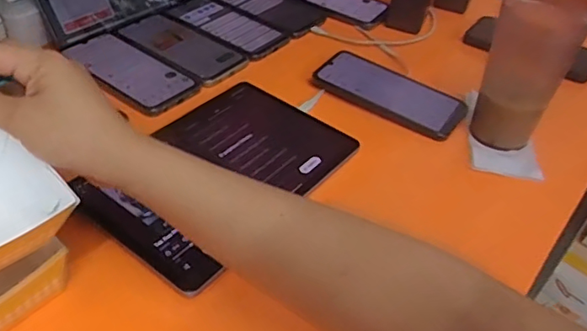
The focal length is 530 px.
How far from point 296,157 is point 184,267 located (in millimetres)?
167

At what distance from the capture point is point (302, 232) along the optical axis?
0.308m

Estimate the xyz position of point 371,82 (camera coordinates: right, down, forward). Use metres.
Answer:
(0.091, -0.098, 0.629)

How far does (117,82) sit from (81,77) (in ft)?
0.900

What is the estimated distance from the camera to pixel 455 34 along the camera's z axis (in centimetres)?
80.1

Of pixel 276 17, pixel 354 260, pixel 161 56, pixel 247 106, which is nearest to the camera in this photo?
pixel 354 260

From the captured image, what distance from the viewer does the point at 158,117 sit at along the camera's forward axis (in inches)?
21.93

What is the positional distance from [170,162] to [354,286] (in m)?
0.131

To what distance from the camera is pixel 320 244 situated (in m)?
0.306

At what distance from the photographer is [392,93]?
0.619 m

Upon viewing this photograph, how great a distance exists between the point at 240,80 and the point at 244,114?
75 mm

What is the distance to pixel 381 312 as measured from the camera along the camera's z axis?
298 millimetres

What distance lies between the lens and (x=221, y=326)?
398 millimetres

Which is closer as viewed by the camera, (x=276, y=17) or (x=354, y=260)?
(x=354, y=260)

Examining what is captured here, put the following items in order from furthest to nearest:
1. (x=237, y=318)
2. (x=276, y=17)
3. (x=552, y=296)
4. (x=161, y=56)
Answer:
(x=552, y=296) → (x=276, y=17) → (x=161, y=56) → (x=237, y=318)

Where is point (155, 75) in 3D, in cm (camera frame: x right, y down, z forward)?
(-16.0, -10.4, 60.8)

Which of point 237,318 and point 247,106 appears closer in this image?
point 237,318

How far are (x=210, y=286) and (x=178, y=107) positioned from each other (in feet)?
0.777

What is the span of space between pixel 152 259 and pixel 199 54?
0.314m

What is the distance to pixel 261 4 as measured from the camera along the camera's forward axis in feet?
2.529

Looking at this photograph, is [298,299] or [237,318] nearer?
[298,299]

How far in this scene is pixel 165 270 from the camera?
1.358ft

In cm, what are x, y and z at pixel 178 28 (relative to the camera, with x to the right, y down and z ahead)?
(-15.2, -18.0, 69.3)
